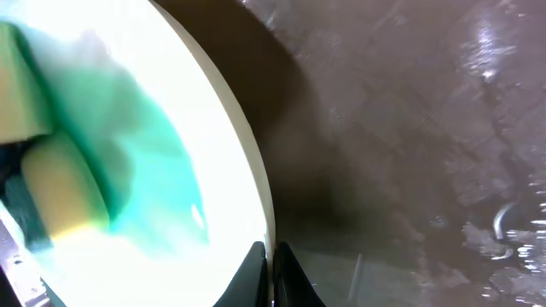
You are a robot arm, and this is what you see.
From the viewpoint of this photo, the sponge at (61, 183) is 13 cm away.
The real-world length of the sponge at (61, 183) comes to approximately 5 cm.
